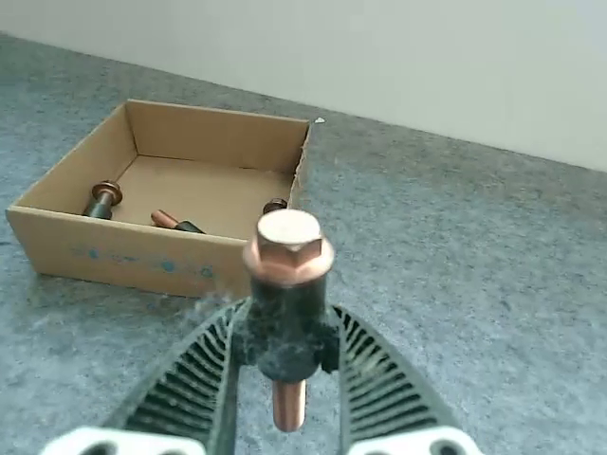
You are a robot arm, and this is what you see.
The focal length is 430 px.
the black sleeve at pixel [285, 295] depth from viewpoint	4 in
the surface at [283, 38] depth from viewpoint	18 in
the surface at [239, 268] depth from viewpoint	9 in
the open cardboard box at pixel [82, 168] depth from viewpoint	12 in
